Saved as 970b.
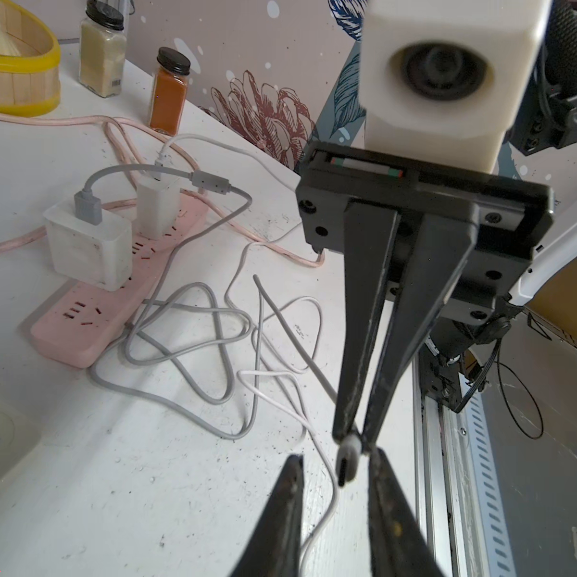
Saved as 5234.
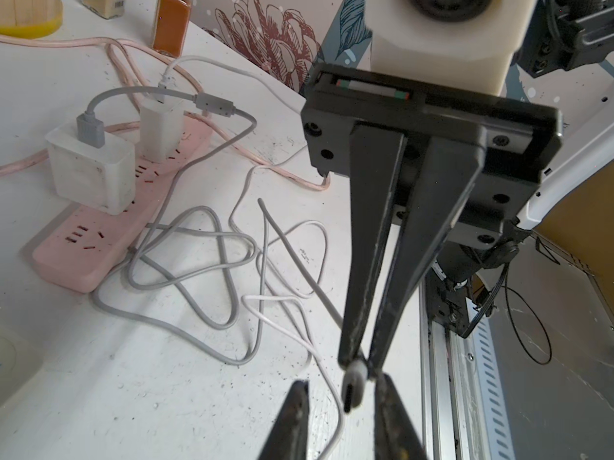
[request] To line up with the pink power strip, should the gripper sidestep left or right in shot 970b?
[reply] left
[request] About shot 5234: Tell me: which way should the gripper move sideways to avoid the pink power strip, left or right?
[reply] right
